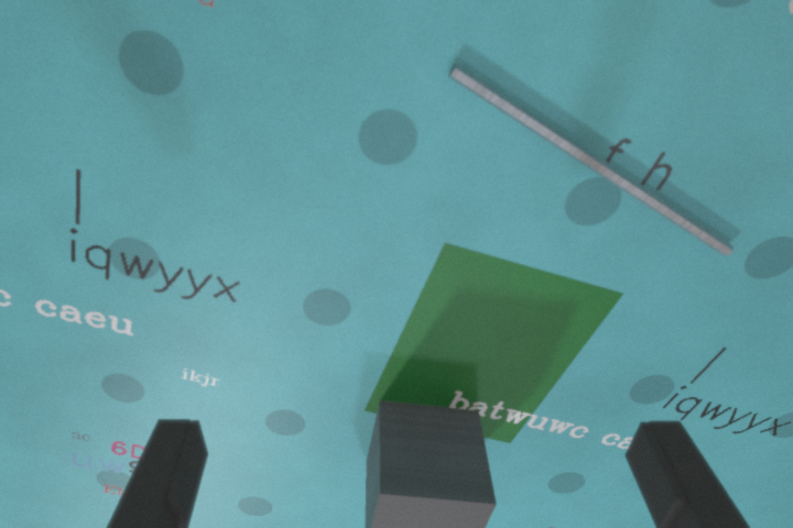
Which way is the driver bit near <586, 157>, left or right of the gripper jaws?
I'm going with right.
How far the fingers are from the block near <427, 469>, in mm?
My estimate: 58 mm.
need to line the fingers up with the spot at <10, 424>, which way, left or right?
Left, judging by the image.
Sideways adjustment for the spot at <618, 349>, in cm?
I'd say 6.3 cm to the right.
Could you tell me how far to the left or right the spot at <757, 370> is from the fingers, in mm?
Looks like 105 mm to the right.
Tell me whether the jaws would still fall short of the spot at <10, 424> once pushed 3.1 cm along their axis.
Yes.
